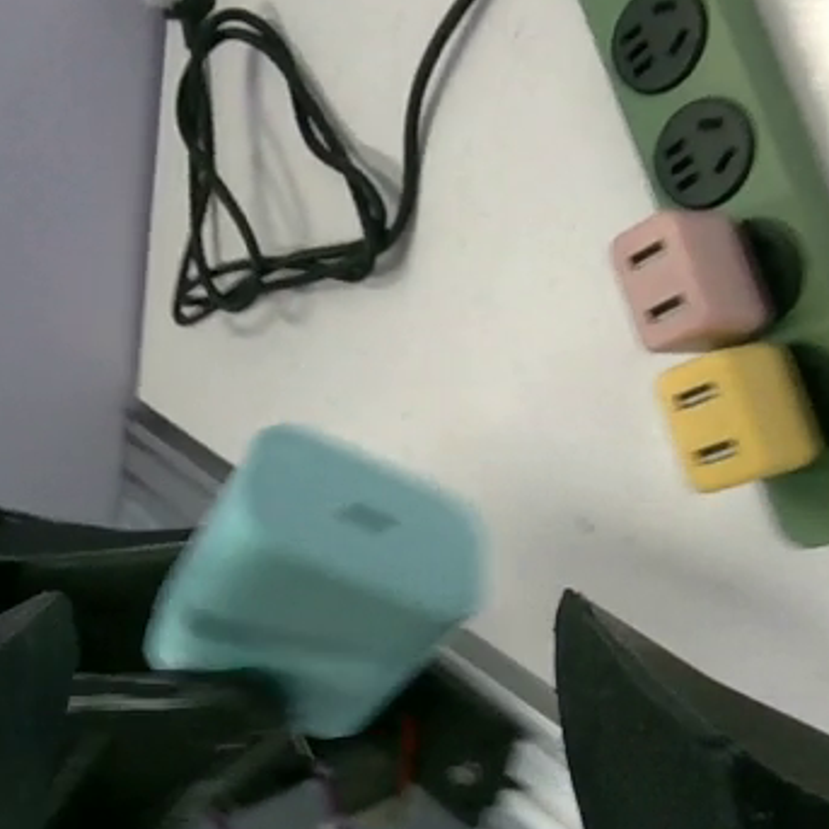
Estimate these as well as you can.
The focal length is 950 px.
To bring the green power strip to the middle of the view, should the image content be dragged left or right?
Left
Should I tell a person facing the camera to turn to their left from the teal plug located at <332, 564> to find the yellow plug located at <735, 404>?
Yes
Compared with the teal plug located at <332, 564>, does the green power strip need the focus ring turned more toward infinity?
Yes
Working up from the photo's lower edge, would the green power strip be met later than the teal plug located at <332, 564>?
Yes
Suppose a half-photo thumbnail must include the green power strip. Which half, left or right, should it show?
Right
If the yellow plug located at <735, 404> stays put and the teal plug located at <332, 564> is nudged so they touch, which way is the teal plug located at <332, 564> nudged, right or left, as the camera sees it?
Right
